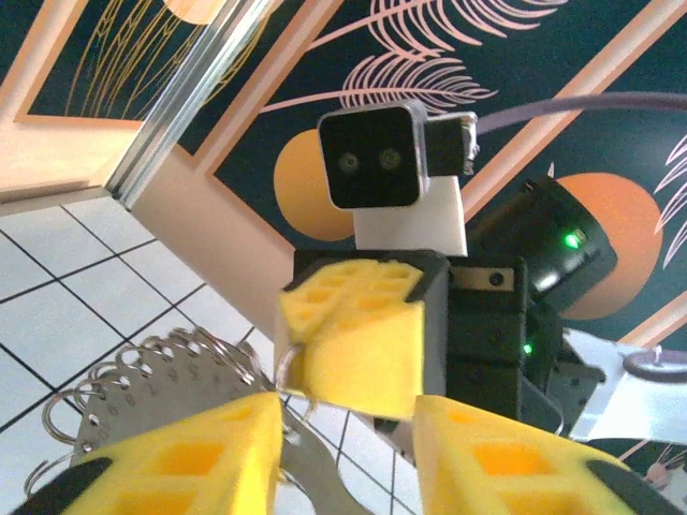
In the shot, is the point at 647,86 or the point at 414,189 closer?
the point at 414,189

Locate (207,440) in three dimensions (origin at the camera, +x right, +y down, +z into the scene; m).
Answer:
(-0.023, 0.031, 0.071)

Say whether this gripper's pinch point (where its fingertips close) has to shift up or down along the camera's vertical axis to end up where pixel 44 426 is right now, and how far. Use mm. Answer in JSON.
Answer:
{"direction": "down", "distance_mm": 99}

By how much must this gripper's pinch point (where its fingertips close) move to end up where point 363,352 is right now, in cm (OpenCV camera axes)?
(0.4, -0.9, 2.0)

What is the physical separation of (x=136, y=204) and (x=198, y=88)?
0.762 feet

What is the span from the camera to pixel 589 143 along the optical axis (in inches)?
23.48

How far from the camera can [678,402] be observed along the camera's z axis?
27.2 centimetres

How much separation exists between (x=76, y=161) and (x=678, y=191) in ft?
2.769

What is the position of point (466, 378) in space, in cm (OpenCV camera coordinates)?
(4.9, 4.7, 16.7)

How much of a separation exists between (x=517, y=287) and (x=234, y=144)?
591 millimetres

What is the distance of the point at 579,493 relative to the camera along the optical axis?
58 mm

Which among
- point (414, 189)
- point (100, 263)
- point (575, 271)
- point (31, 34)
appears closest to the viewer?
point (414, 189)

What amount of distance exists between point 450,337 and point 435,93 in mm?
521

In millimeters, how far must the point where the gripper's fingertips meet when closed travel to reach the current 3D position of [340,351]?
21

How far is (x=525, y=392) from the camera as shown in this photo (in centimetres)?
17.4

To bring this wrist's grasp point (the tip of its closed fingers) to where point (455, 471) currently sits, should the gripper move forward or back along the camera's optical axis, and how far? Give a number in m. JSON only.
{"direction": "back", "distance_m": 0.030}

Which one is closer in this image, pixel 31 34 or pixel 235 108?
pixel 31 34

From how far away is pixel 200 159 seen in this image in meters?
0.688

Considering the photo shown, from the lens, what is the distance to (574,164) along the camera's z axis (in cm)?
60.7

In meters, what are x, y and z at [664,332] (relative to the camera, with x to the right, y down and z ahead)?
(0.505, 0.113, 0.656)

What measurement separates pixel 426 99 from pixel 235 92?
0.951 ft

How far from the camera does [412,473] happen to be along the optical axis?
2.193 feet

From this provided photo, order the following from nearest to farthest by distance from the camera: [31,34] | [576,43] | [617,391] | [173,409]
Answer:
1. [173,409]
2. [617,391]
3. [31,34]
4. [576,43]

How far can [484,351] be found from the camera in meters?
0.168

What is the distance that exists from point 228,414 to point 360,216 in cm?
13.1

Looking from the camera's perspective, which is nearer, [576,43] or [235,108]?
[576,43]

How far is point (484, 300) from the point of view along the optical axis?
6.89 inches
